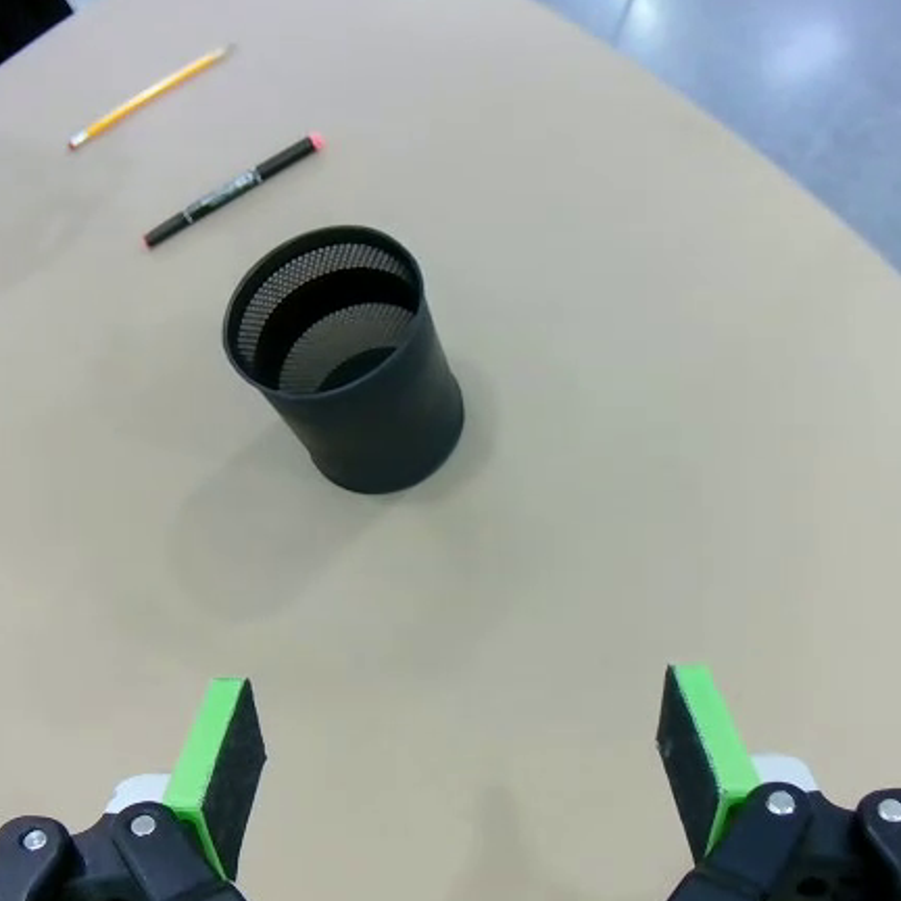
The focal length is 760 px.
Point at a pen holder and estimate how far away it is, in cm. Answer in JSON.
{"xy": [328, 326], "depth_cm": 36.1}
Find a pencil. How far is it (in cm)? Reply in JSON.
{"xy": [199, 65], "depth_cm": 53.7}
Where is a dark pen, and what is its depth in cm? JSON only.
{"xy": [309, 144], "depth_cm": 46.0}
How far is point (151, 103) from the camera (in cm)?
53.5
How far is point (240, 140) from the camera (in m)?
0.489
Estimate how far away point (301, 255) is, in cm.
31.4
